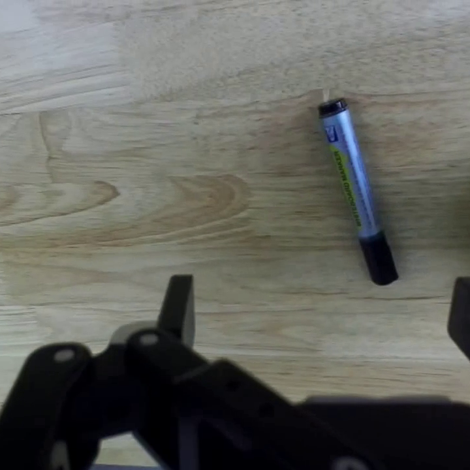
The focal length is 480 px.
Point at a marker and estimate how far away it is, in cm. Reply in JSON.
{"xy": [335, 119], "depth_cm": 28.6}
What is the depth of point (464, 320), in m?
0.151
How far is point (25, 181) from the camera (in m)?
0.352
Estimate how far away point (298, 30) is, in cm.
28.8
